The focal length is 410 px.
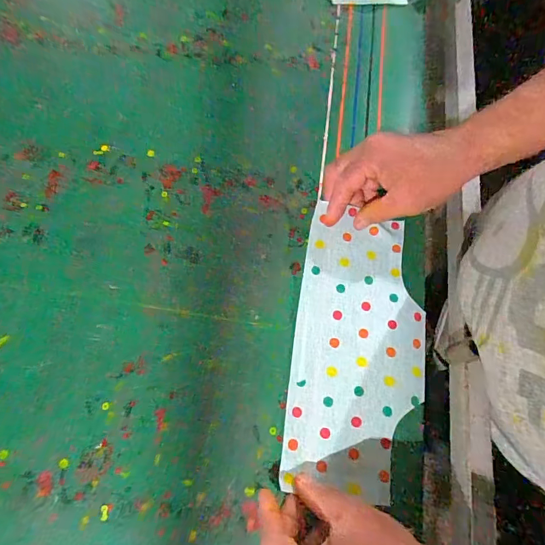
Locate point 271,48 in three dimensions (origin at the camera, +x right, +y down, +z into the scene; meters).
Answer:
(-0.002, -0.293, 0.538)

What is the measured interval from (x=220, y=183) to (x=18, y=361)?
0.282 m

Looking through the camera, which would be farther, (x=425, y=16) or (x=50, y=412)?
(x=425, y=16)

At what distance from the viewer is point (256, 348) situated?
1.369 ft

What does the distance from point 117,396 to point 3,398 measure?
116 millimetres

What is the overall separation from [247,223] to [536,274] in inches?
11.27

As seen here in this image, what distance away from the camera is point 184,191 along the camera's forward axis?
18.65 inches

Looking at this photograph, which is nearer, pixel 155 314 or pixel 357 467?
pixel 357 467

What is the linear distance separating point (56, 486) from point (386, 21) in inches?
26.68

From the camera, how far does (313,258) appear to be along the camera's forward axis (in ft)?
1.407

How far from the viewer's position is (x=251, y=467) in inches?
14.71

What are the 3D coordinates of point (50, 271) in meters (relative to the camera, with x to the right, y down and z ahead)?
(-0.240, -0.001, 0.443)

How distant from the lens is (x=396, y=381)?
1.316 ft

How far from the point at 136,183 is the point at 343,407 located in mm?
333

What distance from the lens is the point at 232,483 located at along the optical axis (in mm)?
371

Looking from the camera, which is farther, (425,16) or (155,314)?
(425,16)

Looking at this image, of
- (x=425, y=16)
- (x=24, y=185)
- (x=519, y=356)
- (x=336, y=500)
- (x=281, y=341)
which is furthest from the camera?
(x=425, y=16)

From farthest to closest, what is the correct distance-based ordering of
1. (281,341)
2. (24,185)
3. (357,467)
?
1. (24,185)
2. (281,341)
3. (357,467)

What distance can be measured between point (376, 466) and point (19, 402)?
34.9 centimetres

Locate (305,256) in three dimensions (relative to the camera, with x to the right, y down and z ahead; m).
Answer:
(0.035, -0.017, 0.429)

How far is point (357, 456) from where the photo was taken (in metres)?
0.377

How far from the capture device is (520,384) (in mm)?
279

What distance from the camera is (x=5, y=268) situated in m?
0.440
